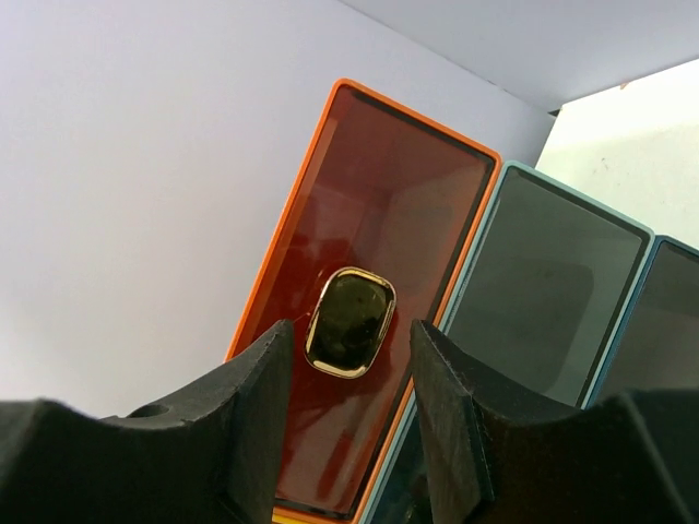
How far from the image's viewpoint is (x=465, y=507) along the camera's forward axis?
76 mm

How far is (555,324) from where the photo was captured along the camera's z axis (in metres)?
0.157

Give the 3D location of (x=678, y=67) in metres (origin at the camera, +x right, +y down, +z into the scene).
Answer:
(0.251, -0.153, 0.329)

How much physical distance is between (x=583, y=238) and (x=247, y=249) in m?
0.396

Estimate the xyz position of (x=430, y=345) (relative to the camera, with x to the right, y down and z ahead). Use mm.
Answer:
(21, 22, 116)

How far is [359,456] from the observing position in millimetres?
159

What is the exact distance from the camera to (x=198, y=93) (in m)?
0.459

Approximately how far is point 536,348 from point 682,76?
0.300 meters

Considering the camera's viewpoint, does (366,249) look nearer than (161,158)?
Yes

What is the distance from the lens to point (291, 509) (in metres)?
0.156

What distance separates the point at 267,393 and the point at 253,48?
17.81 inches

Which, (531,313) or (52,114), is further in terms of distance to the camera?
(52,114)

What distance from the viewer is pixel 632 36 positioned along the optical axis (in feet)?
1.068

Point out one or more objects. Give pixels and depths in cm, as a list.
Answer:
- brass latch [350, 323]: 14.9 cm
- teal-framed drawer [546, 284]: 15.4 cm
- orange-framed drawer [382, 207]: 15.1 cm

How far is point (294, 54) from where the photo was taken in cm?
46.9

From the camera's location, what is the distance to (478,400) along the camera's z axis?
3.05 inches

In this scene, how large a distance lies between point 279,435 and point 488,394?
0.065 m
